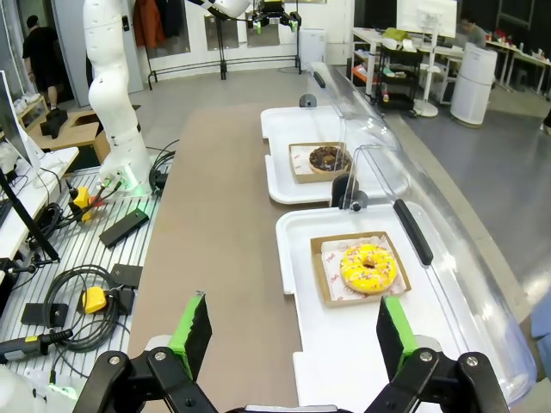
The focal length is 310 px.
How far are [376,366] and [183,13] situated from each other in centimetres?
432.6

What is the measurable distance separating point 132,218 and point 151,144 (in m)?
2.006

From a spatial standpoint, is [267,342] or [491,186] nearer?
[267,342]

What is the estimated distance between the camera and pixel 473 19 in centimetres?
306.3

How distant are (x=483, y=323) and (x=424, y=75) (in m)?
3.353

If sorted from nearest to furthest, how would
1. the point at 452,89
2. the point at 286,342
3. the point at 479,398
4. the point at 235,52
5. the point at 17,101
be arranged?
1. the point at 479,398
2. the point at 286,342
3. the point at 17,101
4. the point at 452,89
5. the point at 235,52

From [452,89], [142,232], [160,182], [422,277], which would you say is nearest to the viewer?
[422,277]

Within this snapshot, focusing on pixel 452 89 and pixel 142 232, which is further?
pixel 452 89

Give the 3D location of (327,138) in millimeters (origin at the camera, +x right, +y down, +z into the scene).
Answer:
(141, -206, 836)

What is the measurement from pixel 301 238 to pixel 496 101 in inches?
181.39

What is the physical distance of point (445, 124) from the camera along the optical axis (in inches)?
112.77

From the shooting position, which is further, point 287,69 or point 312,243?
point 287,69

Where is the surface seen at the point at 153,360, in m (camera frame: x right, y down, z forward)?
(-0.041, 0.048, 0.090)

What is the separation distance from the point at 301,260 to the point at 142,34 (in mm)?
4146

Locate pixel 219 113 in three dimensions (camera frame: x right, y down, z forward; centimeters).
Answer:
(-19.5, -34.4, 101.8)

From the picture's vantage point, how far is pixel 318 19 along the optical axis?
3490 millimetres

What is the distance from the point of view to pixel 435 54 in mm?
2846

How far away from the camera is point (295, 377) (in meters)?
0.373

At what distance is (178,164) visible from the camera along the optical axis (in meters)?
0.791

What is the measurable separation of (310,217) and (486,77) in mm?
3072

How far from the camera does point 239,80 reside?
3689mm

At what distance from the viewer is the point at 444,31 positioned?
99.08 inches

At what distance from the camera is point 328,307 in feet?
1.529
